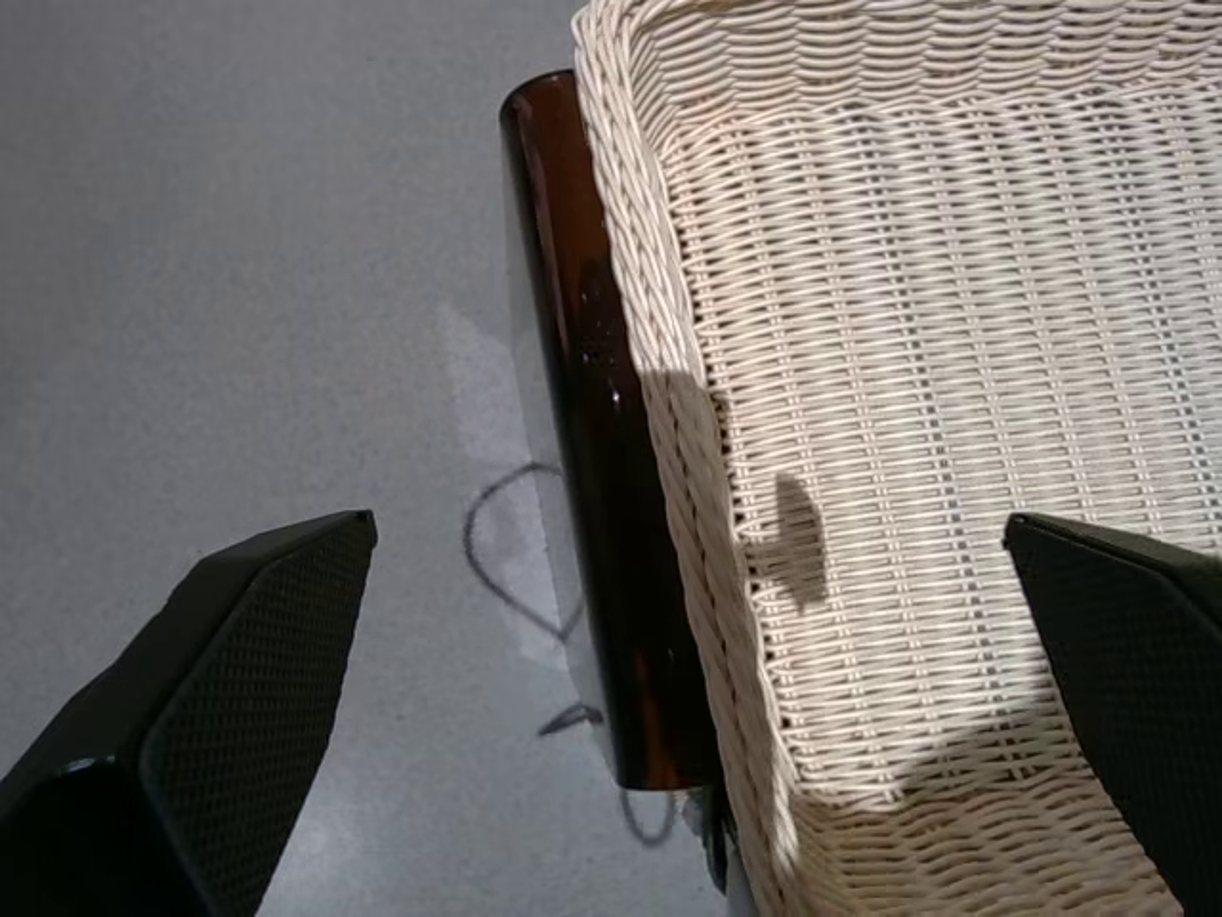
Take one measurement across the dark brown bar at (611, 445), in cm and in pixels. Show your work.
Physical size ≈ 26.9 cm
Endpoints: (547, 75), (671, 790)
Size in the image = √((671 - 547)² + (790 - 75)²) = 726 px
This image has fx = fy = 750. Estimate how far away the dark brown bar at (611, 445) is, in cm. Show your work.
Distance from the camera = focal length × physical size / size in the image = 750 × 26.9 / 726 = 27.8 cm
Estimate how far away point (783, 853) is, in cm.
21.1
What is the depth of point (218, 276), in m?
0.668
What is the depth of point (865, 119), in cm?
27.6
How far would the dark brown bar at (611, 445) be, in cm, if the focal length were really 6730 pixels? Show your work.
Distance from the camera = focal length × physical size / size in the image = 6730 × 26.9 / 726 = 249.4 cm
